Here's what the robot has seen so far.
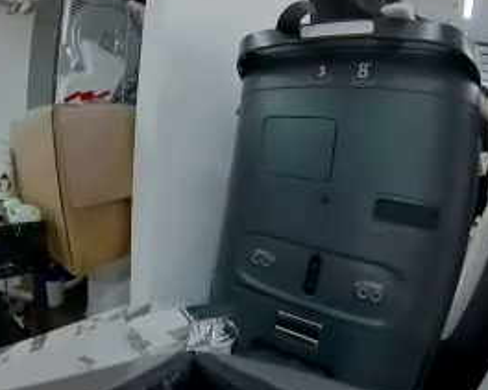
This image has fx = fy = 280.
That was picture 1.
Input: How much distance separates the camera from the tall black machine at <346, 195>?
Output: 50.7 centimeters
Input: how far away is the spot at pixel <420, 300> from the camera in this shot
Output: 45.6 centimeters
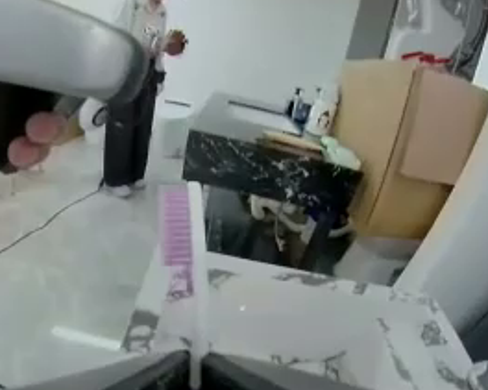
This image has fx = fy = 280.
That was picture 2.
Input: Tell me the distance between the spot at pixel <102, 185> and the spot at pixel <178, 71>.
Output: 155.9 centimeters
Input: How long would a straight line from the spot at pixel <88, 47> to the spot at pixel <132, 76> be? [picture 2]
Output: 1.6 centimeters
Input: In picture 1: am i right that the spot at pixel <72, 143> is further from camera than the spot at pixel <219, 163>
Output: no
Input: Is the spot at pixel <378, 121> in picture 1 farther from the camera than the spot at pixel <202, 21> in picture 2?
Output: no
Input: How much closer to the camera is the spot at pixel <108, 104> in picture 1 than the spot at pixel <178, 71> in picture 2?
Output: 217.8 centimeters
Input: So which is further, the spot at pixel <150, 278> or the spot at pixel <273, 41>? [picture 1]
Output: the spot at pixel <150, 278>
